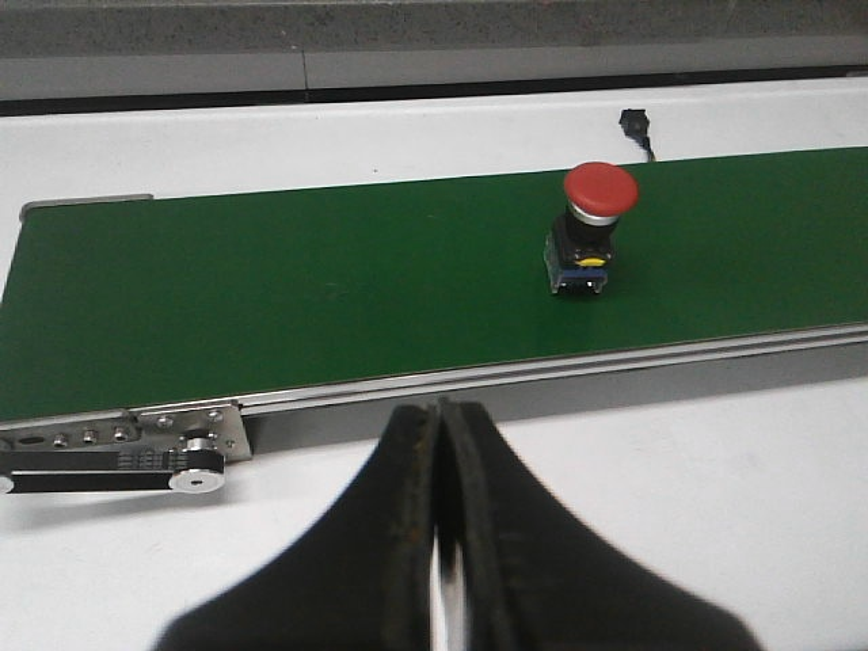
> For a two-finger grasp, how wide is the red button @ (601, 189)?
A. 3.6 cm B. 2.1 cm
A.
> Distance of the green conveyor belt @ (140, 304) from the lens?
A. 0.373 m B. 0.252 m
A.
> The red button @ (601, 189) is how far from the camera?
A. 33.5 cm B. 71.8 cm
A.
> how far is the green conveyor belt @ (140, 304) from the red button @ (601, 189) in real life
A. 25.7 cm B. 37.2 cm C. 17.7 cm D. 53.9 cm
A.
